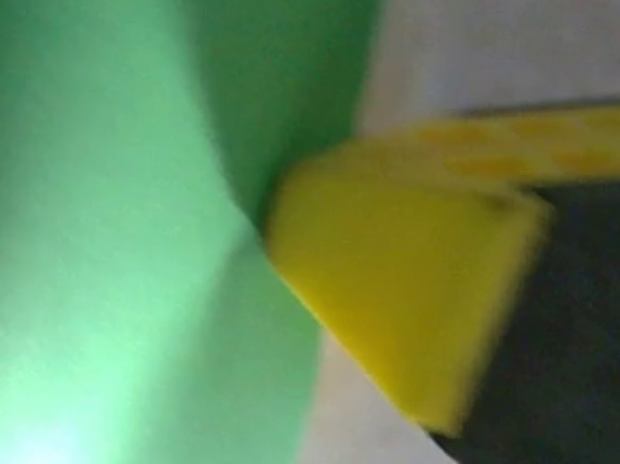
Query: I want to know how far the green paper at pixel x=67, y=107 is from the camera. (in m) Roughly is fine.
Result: 0.09 meters
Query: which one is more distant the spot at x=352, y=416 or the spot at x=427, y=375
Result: The spot at x=352, y=416
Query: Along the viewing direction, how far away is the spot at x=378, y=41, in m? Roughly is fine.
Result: 0.14 meters
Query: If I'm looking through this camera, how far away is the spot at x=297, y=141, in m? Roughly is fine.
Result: 0.13 meters
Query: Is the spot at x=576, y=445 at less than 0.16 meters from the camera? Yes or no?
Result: Yes
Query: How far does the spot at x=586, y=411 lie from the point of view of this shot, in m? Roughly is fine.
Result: 0.11 meters
